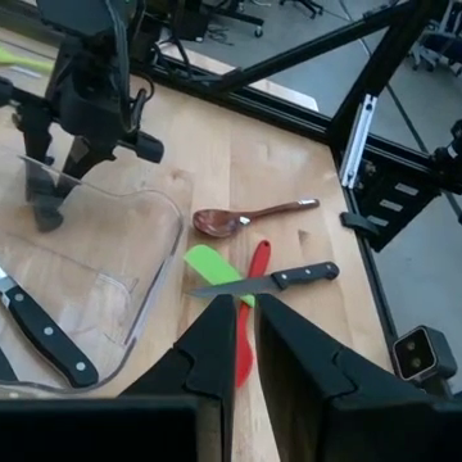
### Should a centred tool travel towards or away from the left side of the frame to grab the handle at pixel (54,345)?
Towards.

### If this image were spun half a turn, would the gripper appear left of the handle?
Yes.

